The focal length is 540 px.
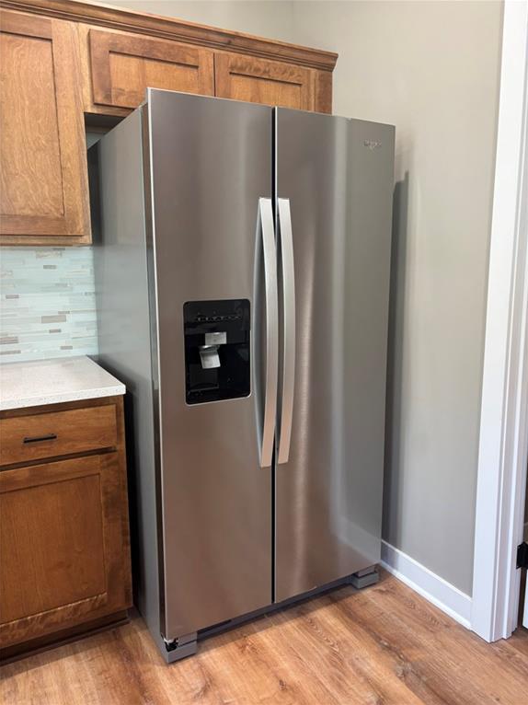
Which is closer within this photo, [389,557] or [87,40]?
[87,40]

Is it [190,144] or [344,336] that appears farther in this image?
[344,336]

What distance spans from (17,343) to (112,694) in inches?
51.5

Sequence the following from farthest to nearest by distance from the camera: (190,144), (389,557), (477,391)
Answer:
(389,557), (477,391), (190,144)

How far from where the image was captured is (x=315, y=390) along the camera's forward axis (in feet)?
6.20

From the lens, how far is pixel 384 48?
208 cm

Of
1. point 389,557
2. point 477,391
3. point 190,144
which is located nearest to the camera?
point 190,144

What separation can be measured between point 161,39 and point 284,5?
90 cm

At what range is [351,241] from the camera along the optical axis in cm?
189

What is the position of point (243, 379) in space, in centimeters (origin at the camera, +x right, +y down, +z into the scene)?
(-7, 9, 175)

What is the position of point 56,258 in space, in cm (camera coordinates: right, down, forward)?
(-84, -38, 219)

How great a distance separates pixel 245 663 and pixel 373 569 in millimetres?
676

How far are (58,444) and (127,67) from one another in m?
1.33

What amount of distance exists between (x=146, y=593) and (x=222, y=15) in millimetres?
2398

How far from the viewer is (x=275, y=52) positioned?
2.17 meters

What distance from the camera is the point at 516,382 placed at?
1.73 m

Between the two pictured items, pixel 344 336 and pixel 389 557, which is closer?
pixel 344 336

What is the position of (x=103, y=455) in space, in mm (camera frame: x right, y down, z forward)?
(-536, 343, 1796)

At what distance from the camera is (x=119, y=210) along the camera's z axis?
1.80 metres

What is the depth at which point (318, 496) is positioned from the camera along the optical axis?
6.47 feet

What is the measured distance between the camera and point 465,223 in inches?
71.7

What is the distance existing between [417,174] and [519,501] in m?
1.21

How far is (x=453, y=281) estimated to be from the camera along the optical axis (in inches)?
74.4
